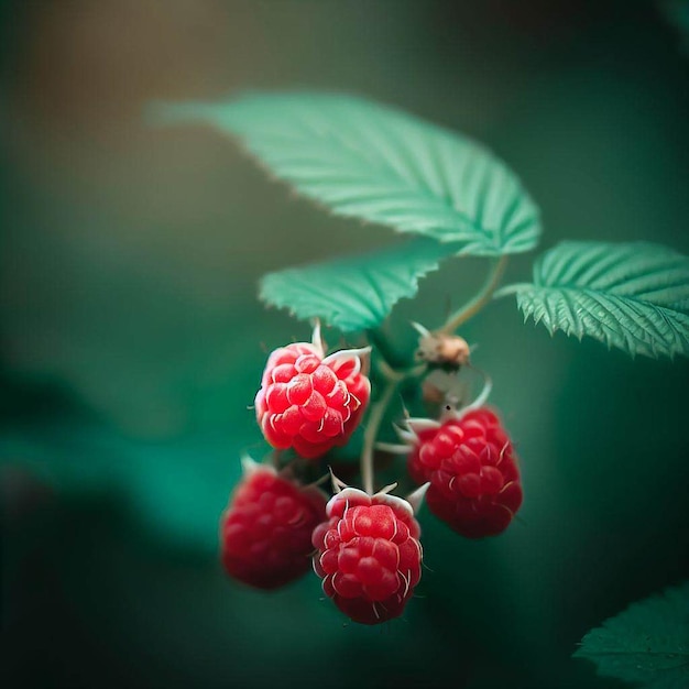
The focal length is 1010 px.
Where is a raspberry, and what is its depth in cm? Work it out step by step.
Position in the image: (369, 555)
Edge pixels: (362, 491), (374, 623)
Size in the image = √((374 − 362)² + (623 − 491)²) = 133 px
Actual size ≈ 1.8 cm
Distance from the camera = focal length × actual size ÷ size in the image = 1010 × 1.8 ÷ 133 = 13.7 cm
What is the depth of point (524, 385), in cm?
20.0
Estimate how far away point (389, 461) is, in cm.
16.0
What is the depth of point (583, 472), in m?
0.19
